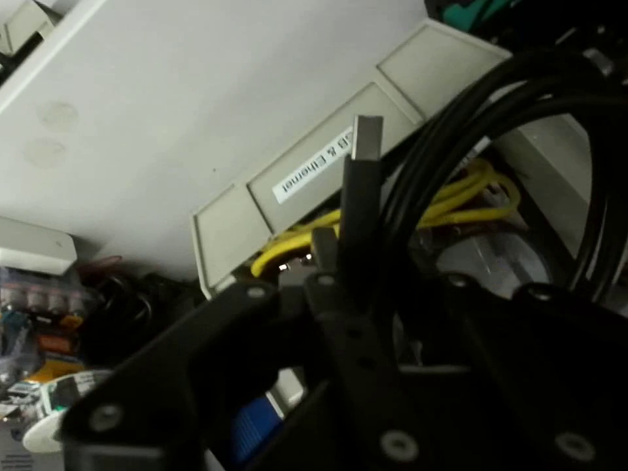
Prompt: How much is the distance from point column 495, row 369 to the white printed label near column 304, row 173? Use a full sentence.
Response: The direct distance between point column 495, row 369 and the white printed label near column 304, row 173 works out to 0.206 m.

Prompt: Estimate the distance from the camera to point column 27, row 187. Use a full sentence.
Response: The distance between the camera and point column 27, row 187 comes out to 0.292 m.

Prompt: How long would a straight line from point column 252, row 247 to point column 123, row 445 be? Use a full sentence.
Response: The segment joining point column 252, row 247 and point column 123, row 445 has a length of 0.204 m.

